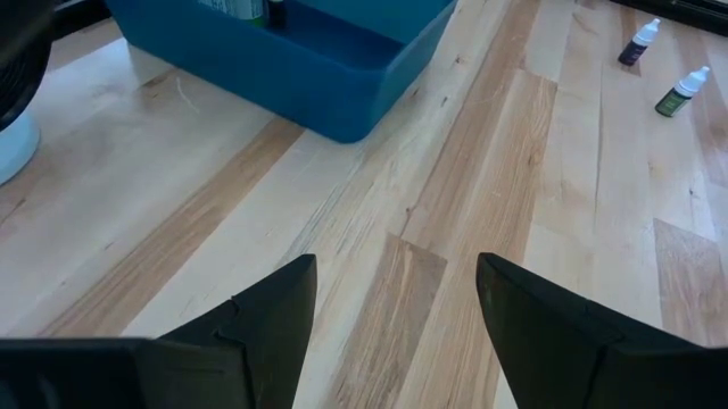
**Before approaching the bottle @ column 676, row 98, how far must I move horizontally and vertically to be lined up?**
right: 0.290 m and up: 0.035 m

**Distance the end effector must still advance to come level with the bottle @ column 676, row 98?**
0.274 m

